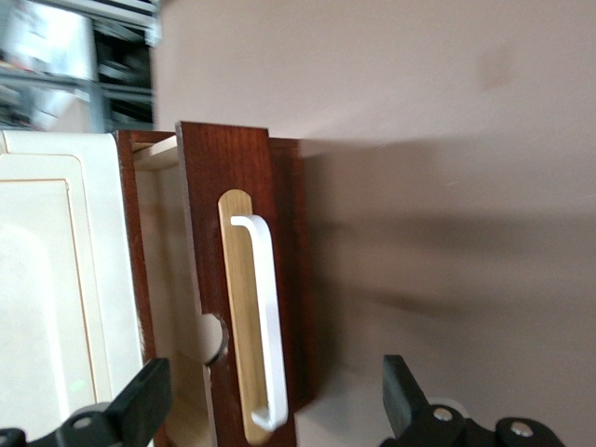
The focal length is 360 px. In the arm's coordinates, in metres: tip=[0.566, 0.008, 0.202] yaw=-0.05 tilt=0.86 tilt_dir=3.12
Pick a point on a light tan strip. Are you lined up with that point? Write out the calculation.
Light tan strip: pixel (237, 308)
Where the gripper would land if it went straight down: (468, 261)
Gap right in the picture: about -0.105 m
Gap up in the picture: about -0.029 m
Picture right, in the arm's axes = (cos(yaw), sin(yaw)) = (cos(-0.05), sin(-0.05)) = (0.999, -0.050)
Picture up, in the arm's axes = (-sin(yaw), cos(yaw)) = (0.050, 0.999)
Move = gap right * picture right + gap up * picture up = -0.105 * (0.999, -0.050) + (-0.029) * (0.050, 0.999) = (-0.106, -0.024) m
Goal = tip + move = (0.566, 0.008) + (-0.106, -0.024) = (0.460, -0.016) m
Distance to move = sqrt((-0.106)^2 + (-0.024)^2) = 0.109 m
Lined up (within 0.02 m)? 0.109 >= 0.02, so no
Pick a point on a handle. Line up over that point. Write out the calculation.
Handle: pixel (265, 316)
Where the gripper would land if it went straight down: (468, 261)
Gap right in the picture: about -0.079 m
Gap up in the picture: about -0.029 m
Picture right, in the arm's axes = (cos(yaw), sin(yaw)) = (cos(-0.05), sin(-0.05)) = (0.999, -0.050)
Picture up, in the arm's axes = (-sin(yaw), cos(yaw)) = (0.050, 0.999)
Move = gap right * picture right + gap up * picture up = -0.079 * (0.999, -0.050) + (-0.029) * (0.050, 0.999) = (-0.080, -0.025) m
Goal = tip + move = (0.566, 0.008) + (-0.080, -0.025) = (0.486, -0.017) m
Distance to move = sqrt((-0.080)^2 + (-0.025)^2) = 0.084 m
Lined up before moving (within 0.02 m)? 0.084 >= 0.02, so no
